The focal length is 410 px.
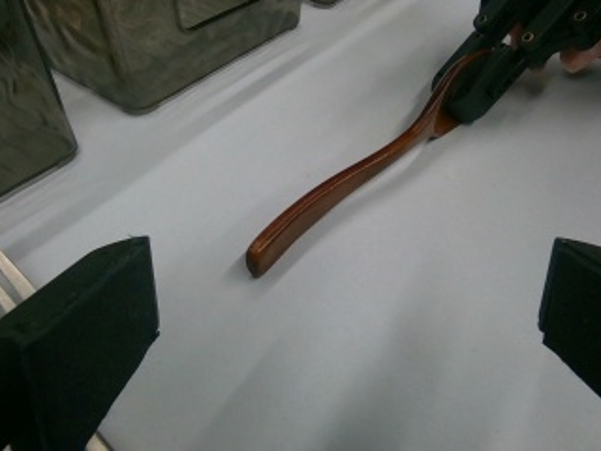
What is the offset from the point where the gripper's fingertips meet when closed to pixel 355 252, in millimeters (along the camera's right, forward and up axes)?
(10, 56, -4)

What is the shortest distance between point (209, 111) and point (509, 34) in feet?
0.57

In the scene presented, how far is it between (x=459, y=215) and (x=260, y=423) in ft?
0.41

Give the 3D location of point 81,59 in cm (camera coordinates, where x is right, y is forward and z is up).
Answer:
(-10.7, 20.2, 8.2)

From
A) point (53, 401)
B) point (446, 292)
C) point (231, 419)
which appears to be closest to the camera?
point (53, 401)

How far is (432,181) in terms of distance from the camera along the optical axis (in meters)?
0.20

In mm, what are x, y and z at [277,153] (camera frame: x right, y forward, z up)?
(-12, 204, 36)

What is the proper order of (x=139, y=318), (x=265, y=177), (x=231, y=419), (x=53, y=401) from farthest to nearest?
1. (x=265, y=177)
2. (x=231, y=419)
3. (x=139, y=318)
4. (x=53, y=401)

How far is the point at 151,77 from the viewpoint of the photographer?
0.662 ft

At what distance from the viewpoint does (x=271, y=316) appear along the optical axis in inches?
5.82

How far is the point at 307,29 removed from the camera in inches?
11.49

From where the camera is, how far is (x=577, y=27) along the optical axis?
0.19m

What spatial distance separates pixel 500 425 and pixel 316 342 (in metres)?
0.07

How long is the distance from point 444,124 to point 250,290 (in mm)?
145

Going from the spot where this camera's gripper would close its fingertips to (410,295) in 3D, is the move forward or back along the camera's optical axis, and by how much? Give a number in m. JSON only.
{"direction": "forward", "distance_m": 0.045}

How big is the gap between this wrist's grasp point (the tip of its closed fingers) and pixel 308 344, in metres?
0.05

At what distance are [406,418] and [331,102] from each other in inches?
6.78

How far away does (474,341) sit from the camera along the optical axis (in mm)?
149

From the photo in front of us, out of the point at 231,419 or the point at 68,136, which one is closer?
the point at 231,419

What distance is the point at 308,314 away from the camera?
149 mm

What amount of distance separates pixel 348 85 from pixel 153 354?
0.622ft

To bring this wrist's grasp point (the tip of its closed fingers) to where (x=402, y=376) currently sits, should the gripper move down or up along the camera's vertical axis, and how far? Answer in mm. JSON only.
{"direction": "down", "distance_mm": 44}

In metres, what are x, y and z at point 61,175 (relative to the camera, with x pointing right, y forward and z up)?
(-0.105, 0.182, 0.022)

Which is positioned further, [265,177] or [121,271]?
[265,177]

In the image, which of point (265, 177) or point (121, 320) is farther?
point (265, 177)

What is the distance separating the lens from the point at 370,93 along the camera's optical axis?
247 mm

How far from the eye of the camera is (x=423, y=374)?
0.14 meters
